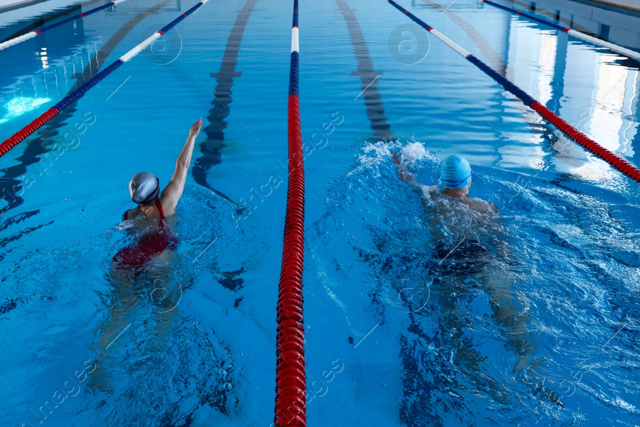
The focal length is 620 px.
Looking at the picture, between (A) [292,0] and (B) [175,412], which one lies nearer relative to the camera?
(B) [175,412]

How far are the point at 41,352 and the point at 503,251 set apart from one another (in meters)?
2.09

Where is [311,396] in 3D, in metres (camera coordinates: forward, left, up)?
(2.29, 0.03, -0.66)

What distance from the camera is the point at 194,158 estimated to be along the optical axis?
4.32 meters

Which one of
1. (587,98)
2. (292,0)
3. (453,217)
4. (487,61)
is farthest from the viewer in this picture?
(292,0)

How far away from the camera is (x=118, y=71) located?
673 centimetres

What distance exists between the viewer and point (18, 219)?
11.3ft

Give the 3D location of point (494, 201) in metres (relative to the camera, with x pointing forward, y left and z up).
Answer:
(3.60, -0.99, 0.07)

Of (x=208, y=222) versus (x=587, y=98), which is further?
(x=587, y=98)

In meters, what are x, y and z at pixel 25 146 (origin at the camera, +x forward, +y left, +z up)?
(4.53, 2.22, 0.50)

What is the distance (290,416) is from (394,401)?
0.98 metres

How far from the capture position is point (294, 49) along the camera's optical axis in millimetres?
5834

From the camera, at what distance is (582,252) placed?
10.1ft

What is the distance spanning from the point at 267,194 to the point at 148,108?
2192 millimetres

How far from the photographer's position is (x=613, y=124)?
492cm

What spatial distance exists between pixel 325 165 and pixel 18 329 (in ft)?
7.16

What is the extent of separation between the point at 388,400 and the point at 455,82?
4546 mm

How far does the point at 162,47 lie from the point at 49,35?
2.19 meters

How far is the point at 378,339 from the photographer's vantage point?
258 cm

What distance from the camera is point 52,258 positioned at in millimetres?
3076

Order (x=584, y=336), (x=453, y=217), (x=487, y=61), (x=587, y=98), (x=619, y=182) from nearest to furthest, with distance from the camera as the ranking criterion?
(x=584, y=336) < (x=453, y=217) < (x=619, y=182) < (x=587, y=98) < (x=487, y=61)

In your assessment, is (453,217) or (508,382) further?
(453,217)

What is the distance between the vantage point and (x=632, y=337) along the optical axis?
251cm
